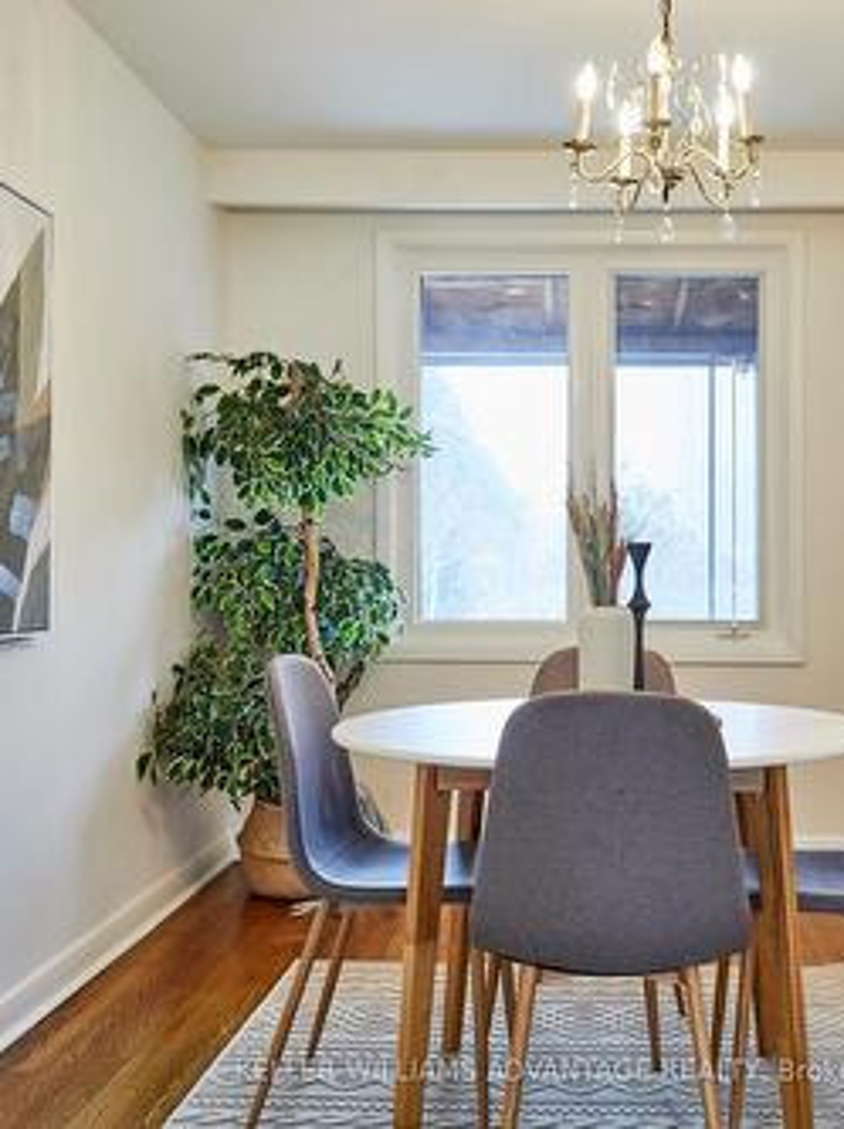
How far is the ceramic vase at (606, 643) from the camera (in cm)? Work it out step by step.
Opposite edges: (606, 606), (606, 690)
True size ≈ 16.8 cm
Size in the image = 690 − 606 = 84 px
Focal length ≈ 1190 px
Distance from the camera = focal length × true size / size in the image = 1190 × 16.8 / 84 = 238.0 cm
